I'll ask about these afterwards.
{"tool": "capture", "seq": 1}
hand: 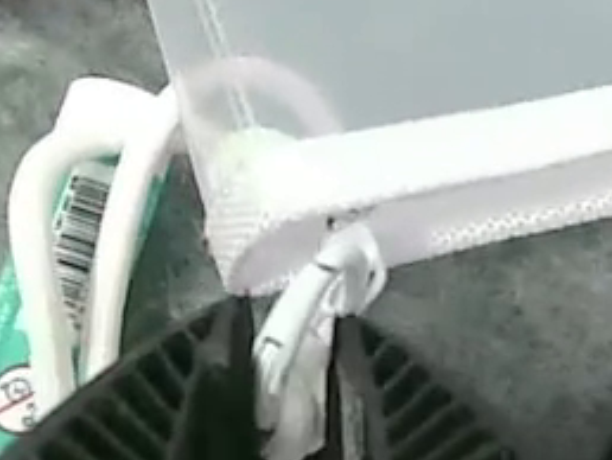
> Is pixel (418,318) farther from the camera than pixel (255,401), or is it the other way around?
pixel (418,318)
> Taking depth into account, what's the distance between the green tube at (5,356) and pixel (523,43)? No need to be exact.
That's roughly 107 mm.
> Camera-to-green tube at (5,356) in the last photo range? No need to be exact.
It's about 176 mm away.
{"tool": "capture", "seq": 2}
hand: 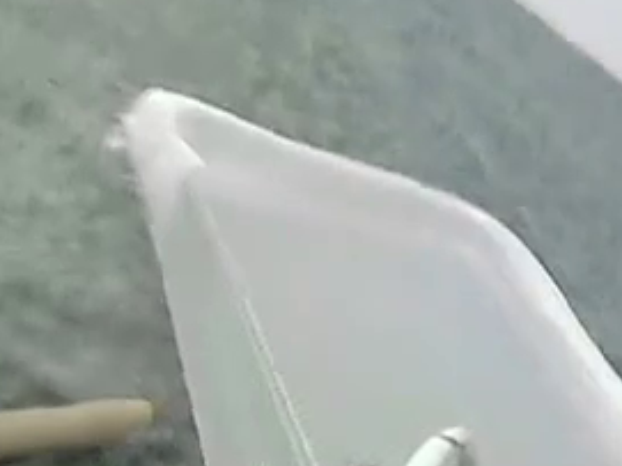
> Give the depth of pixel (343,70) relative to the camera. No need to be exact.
425 mm or so.
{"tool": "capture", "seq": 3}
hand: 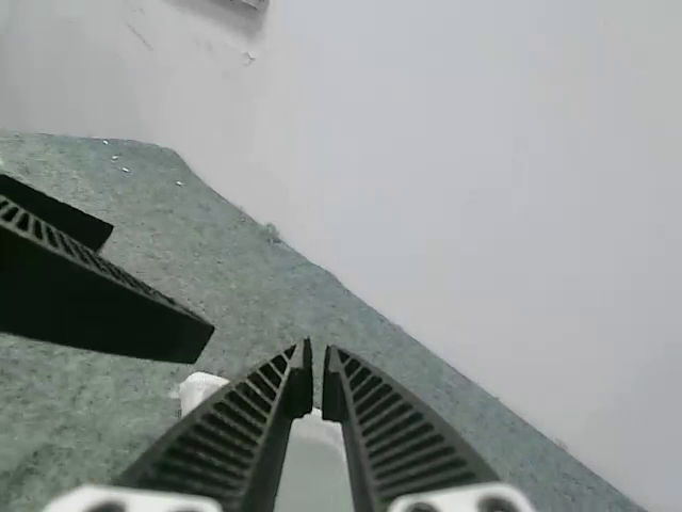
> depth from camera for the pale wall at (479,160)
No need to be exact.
The camera is 477 mm from the pale wall at (479,160).
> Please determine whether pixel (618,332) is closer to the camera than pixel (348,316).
yes
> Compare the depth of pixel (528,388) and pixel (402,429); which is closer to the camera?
Pixel (402,429) is closer.
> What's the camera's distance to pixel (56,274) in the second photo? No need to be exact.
It's 288 mm away.
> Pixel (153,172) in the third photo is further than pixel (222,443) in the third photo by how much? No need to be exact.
Roughly 534 mm farther from the camera.
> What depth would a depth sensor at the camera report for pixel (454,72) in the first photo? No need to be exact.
The depth is 196 mm.
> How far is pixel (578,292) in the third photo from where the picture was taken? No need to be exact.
Pixel (578,292) in the third photo sits about 465 mm away.
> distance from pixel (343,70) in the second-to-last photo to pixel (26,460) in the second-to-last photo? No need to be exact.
Best guess: 224 mm.
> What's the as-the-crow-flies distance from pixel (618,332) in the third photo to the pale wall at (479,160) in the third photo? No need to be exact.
About 210 mm.
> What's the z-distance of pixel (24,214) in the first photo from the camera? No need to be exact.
Maybe 168 mm.
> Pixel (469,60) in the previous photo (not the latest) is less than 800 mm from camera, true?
yes
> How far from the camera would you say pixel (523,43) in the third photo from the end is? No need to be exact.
Its depth is about 198 mm.
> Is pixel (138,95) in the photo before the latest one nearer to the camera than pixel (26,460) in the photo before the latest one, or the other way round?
Pixel (26,460) in the photo before the latest one is closer to the camera.
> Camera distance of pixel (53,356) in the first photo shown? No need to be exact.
Close to 161 mm.
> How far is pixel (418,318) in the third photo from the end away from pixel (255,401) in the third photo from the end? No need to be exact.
63 mm or so.
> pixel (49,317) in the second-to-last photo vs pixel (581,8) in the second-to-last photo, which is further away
Pixel (581,8) in the second-to-last photo lies farther out.
